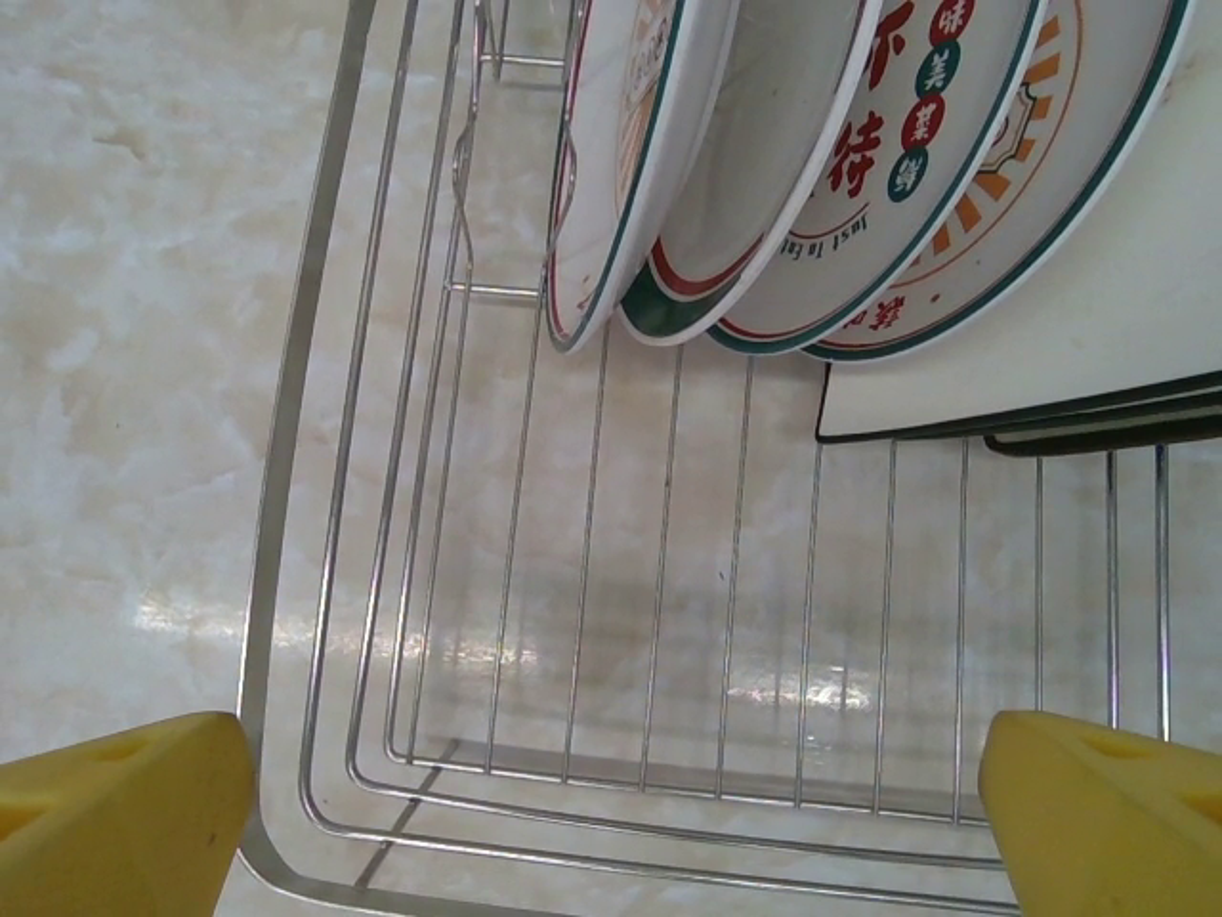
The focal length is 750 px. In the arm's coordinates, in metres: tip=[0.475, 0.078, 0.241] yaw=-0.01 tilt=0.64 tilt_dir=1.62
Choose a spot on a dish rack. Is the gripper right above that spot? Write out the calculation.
Dish rack: at (642, 650)
Spot straight below the gripper: (636, 651)
Gap right in the image ≈ 0.003 m
Gap up in the image ≈ 0.000 m
Image right, in the arm's axes = (cos(yaw), sin(yaw)) = (cos(-0.01), sin(-0.01)) = (1.000, -0.010)
Image up, in the arm's axes = (-sin(yaw), cos(yaw)) = (0.010, 1.000)
Move = gap right × image right + gap up × image up = 0.003 × (1.000, -0.010) + 0.000 × (0.010, 1.000) = (0.003, 0.000) m
Target = tip + move = (0.475, 0.078) + (0.003, 0.000) = (0.478, 0.078) m
Distance to move = √(0.003² + 0.000²) = 0.003 m
Lined up (within 0.02 m)? 0.003 < 0.02, so yes
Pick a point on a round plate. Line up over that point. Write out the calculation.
Round plate: at (948, 62)
Spot straight below the gripper: (636, 651)
Gap right in the image ≈ 0.093 m
Gap up in the image ≈ 0.170 m
Image right, in the arm's axes = (cos(yaw), sin(yaw)) = (cos(-0.01), sin(-0.01)) = (1.000, -0.010)
Image up, in the arm's axes = (-sin(yaw), cos(yaw)) = (0.010, 1.000)
Move = gap right × image right + gap up × image up = 0.093 × (1.000, -0.010) + 0.170 × (0.010, 1.000) = (0.095, 0.169) m
Target = tip + move = (0.475, 0.078) + (0.095, 0.169) = (0.570, 0.247) m
Distance to move = √(0.095² + 0.169²) = 0.194 m
Already lined up (within 0.02 m)? 0.194 ≥ 0.02, so no
